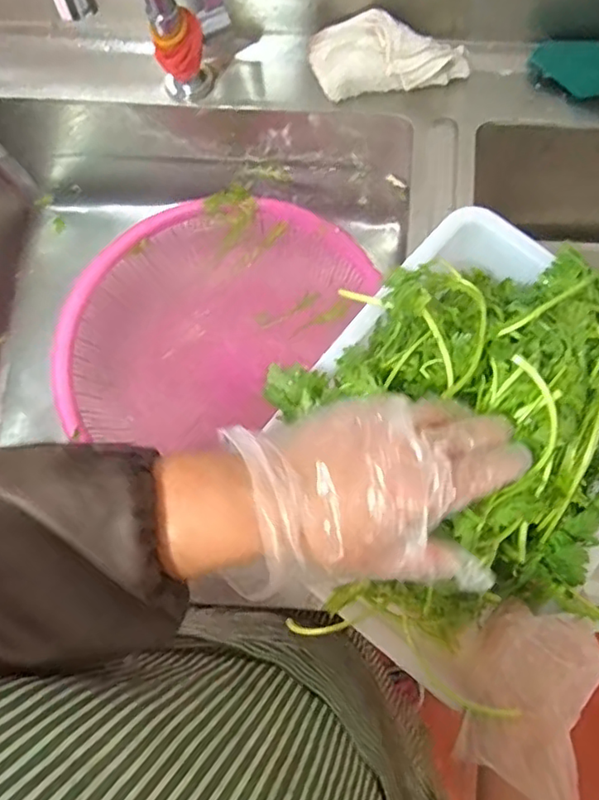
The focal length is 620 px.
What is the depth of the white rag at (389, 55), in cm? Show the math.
Opposite edges: (311, 68), (463, 46)
Actual span ≈ 14.9 cm
Span in pixels = √((463 - 311)² + (68 - 46)²) = 154 px
Depth = focal length · actual span / span in pixels = 620 · 14.9 / 154 = 60.0 cm
